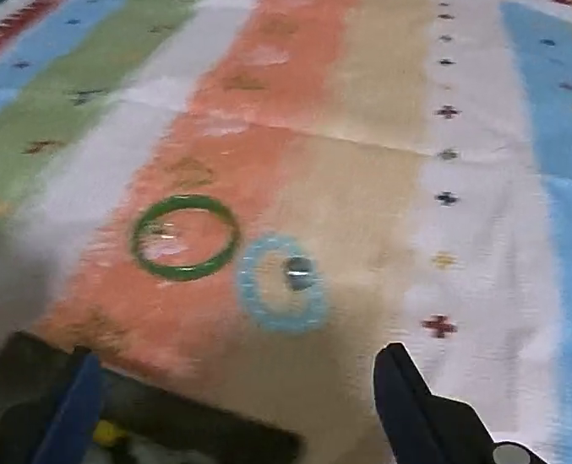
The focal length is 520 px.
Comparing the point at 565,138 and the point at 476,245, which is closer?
the point at 476,245

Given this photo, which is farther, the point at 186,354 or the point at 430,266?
the point at 430,266

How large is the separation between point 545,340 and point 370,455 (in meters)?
0.135

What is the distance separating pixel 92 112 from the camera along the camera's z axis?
0.449 metres

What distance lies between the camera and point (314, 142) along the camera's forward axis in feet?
1.384

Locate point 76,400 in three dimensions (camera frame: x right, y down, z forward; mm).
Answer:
(-41, 33, 93)

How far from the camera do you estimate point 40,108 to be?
457 millimetres

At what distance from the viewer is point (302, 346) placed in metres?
0.292

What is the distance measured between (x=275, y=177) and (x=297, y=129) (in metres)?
0.066

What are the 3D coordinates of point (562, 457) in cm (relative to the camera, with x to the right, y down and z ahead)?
(15.3, 12.2, 23.5)

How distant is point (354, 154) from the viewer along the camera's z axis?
413 mm

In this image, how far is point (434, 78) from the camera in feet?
1.660

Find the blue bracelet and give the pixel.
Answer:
(280,281)

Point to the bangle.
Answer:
[186,237]

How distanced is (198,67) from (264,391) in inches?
13.98

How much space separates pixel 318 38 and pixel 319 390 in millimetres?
416

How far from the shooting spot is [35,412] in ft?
0.275

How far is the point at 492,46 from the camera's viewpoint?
561 mm

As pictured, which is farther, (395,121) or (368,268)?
(395,121)
